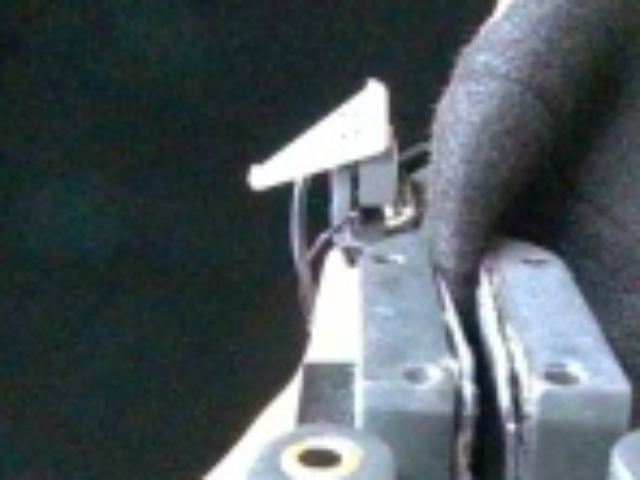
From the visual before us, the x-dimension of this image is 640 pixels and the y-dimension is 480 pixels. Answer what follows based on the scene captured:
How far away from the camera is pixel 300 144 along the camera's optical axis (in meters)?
0.505

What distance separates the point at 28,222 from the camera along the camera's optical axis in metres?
1.312

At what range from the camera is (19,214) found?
51.49 inches

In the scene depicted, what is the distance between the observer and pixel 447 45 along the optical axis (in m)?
1.407

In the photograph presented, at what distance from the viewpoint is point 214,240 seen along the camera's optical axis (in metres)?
1.389

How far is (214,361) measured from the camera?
143.4 centimetres

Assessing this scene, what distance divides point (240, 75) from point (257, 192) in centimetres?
17.0

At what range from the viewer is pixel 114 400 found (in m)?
1.410

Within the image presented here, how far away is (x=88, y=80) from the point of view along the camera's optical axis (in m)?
1.288

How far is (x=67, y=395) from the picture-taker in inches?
54.70

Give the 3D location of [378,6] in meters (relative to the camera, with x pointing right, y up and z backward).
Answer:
(0.086, 0.339, -1.367)

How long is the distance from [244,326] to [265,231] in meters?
0.150

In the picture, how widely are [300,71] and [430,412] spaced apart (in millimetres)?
1301

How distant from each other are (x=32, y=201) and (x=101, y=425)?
354mm

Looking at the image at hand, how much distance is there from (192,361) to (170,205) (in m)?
0.242

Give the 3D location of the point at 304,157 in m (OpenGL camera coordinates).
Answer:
(-0.007, 0.043, -0.495)

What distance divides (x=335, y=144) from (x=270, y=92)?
0.882m

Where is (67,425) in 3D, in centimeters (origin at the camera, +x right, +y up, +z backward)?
(-37.0, -27.4, -140.1)
